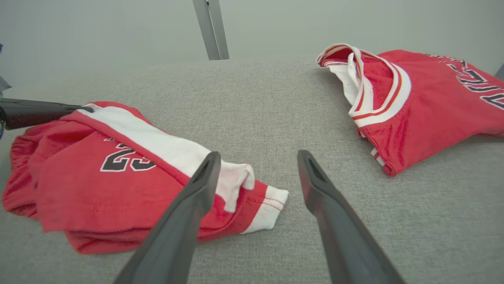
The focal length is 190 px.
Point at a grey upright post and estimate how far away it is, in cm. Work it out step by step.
Position in the image: (210, 27)
Opposite edges: (200, 31), (223, 27)
Size in the image = √((223 − 200)² + (31 − 27)²) = 23 px
Real size ≈ 7.8 cm
Distance = focal length × real size / size in the image = 190 × 7.8 / 23 = 64.4 cm
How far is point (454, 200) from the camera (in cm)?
14.7
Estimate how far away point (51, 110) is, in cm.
19.0
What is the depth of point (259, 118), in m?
0.229
